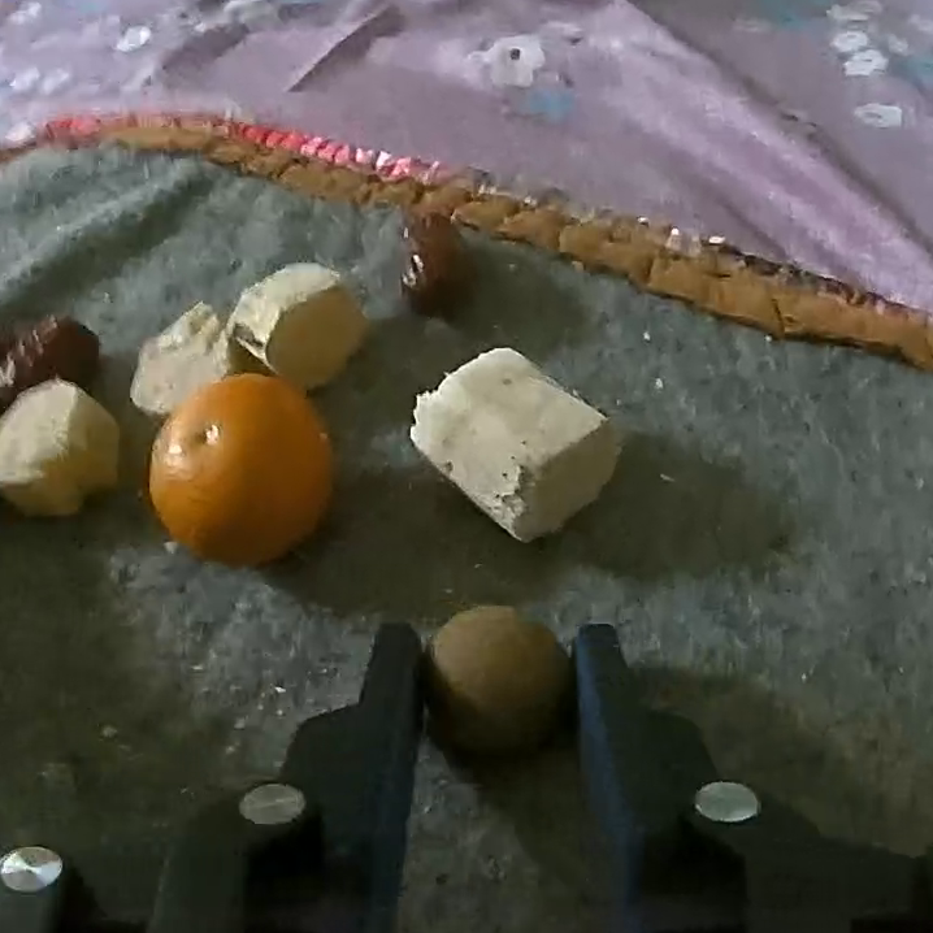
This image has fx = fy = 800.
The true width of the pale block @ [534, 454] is 3.3 cm.
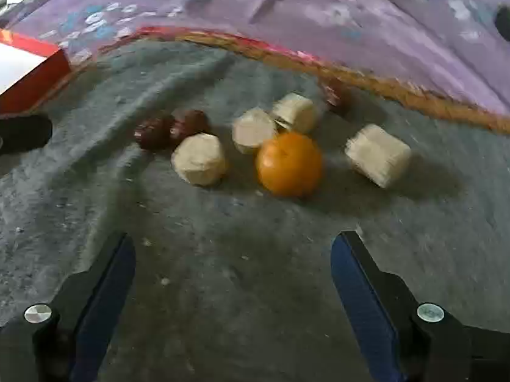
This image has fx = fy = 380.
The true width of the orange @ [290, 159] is 3.4 cm.
